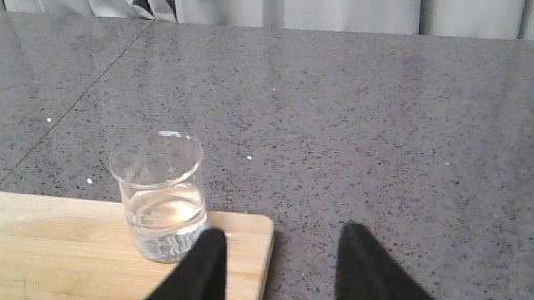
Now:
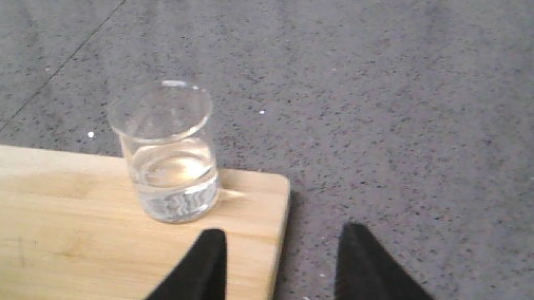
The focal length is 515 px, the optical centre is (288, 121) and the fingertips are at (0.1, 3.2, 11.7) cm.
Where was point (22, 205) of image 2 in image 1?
[26, 248]
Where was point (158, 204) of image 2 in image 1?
[152, 245]
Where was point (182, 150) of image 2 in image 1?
[175, 194]
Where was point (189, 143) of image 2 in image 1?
[181, 187]
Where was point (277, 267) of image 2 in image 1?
out of view
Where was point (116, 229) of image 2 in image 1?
[113, 269]
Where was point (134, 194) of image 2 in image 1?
[130, 236]
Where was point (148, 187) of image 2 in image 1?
[143, 229]
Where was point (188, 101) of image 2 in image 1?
[181, 149]
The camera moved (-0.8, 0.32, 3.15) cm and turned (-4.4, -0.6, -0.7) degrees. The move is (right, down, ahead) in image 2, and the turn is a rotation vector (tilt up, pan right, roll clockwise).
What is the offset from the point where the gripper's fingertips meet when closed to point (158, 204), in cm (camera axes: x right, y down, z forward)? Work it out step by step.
Match in image 1: (152, 245)
Lens distortion: small
Corrected for the turn = (152, 245) rotated by (4.4, 0.6, 0.7) degrees = (159, 202)
Parallax in y = 202 - 204 = -2 px, too small to triangulate
Depth ≈ 26.2 cm
Right of the camera = (x - centre x) · depth / focal length = (158 - 288) · 26.2 / 515 = -6.6 cm
Down from the camera = (y - centre y) · depth / focal length = (204 - 121) · 26.2 / 515 = 4.2 cm
Offset = (right, down, depth) - fingertips = (-6.6, 4.2, 26.2) - (0.1, 3.2, 11.7) = (-6.7, 1.0, 14.5) cm
Is that point where the fingertips would close? no
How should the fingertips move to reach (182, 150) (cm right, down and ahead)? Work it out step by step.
Match in image 1: (175, 194)
Lens distortion: small
Corrected for the turn = (175, 194) rotated by (4.4, 0.6, 0.7) degrees = (181, 153)
Parallax in y = 153 - 150 = 3 px, too small to triangulate
Depth ≈ 24.2 cm
Right of the camera = (x - centre x) · depth / focal length = (182 - 288) · 24.2 / 515 = -5.0 cm
Down from the camera = (y - centre y) · depth / focal length = (150 - 121) · 24.2 / 515 = 1.4 cm
Offset = (right, down, depth) - fingertips = (-5.0, 1.4, 24.2) - (0.1, 3.2, 11.7) = (-5.1, -1.8, 12.5) cm
Is that point where the fingertips would close? no
